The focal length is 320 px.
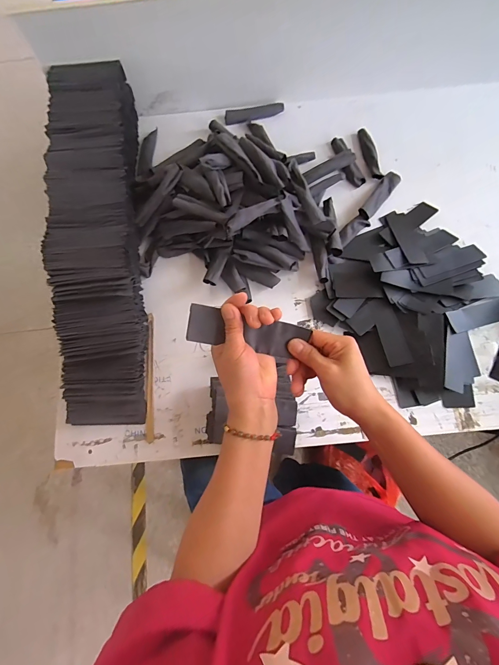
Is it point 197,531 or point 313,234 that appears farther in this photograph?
point 313,234

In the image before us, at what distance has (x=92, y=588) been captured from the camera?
4.218ft

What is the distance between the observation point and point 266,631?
0.785 feet

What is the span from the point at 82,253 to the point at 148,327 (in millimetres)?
194

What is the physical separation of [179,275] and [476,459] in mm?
1426

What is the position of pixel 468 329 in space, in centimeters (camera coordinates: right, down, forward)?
(46.8, -0.6, 68.8)

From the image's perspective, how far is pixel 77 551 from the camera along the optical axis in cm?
132.0

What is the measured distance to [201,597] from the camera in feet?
0.962

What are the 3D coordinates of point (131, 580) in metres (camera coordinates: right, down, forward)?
(-0.469, 0.985, 1.280)

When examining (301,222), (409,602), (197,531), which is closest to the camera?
(409,602)

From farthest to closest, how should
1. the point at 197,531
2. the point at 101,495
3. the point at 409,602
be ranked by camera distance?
1. the point at 101,495
2. the point at 197,531
3. the point at 409,602

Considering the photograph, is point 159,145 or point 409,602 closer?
point 409,602

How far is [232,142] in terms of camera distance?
0.673m

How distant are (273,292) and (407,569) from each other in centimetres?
53.5

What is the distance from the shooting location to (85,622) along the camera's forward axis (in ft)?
4.112

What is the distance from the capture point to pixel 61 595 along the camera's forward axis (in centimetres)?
130.4

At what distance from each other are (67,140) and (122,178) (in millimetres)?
157

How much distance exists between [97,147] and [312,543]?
31.25 inches

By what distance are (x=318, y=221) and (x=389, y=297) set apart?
22.5 cm

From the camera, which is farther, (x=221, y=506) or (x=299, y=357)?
(x=299, y=357)

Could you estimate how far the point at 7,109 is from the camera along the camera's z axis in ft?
5.888

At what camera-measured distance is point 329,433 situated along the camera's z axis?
65.4 centimetres

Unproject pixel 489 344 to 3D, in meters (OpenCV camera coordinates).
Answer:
(0.515, 0.025, 0.693)
